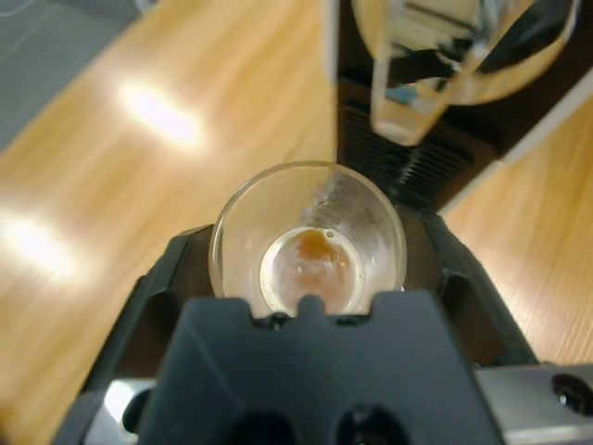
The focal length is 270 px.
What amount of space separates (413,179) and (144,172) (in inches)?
9.70

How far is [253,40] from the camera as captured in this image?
1.025ft

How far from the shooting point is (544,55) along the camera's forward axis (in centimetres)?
7.7

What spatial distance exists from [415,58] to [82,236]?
297 mm

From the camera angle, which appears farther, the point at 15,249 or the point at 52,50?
the point at 52,50

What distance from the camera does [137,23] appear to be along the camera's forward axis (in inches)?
12.96

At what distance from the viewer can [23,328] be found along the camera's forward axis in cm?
23.1

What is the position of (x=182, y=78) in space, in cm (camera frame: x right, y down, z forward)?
(-13.3, -17.8, 30.1)

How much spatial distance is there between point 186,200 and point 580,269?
1.140 ft

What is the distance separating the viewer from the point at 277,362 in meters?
0.047

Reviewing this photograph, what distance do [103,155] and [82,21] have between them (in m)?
1.920

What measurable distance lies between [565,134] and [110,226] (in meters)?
0.442

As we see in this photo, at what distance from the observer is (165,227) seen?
0.251 metres

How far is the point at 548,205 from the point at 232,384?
1.004 feet

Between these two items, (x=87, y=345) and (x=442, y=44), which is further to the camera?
(x=87, y=345)

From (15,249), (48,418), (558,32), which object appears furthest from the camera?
(15,249)

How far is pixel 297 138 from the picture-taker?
272 mm

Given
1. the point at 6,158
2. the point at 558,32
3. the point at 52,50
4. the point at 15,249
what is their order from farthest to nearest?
1. the point at 52,50
2. the point at 6,158
3. the point at 15,249
4. the point at 558,32

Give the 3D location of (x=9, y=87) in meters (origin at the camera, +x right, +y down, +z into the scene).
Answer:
(-1.526, -0.795, 1.349)

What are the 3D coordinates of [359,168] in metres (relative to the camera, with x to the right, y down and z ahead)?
(0.040, -0.051, 0.193)

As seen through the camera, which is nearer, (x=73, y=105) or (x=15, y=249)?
(x=15, y=249)

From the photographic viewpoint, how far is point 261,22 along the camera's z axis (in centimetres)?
32.0

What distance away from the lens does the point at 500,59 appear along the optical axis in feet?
0.265
